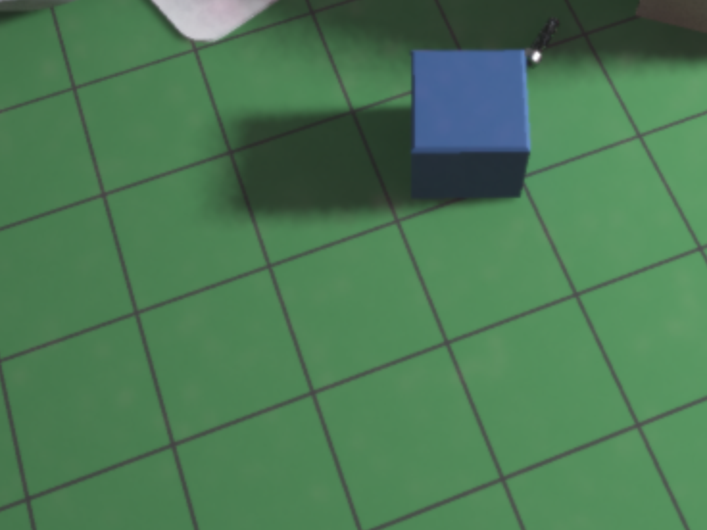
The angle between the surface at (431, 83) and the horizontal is 0°.
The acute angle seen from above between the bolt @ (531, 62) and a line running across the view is 58°.
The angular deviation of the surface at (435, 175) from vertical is 0°.
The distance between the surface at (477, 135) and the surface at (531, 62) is 6.5cm.
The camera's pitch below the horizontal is 69°.
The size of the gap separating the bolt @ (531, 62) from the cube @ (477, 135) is 1.6cm.
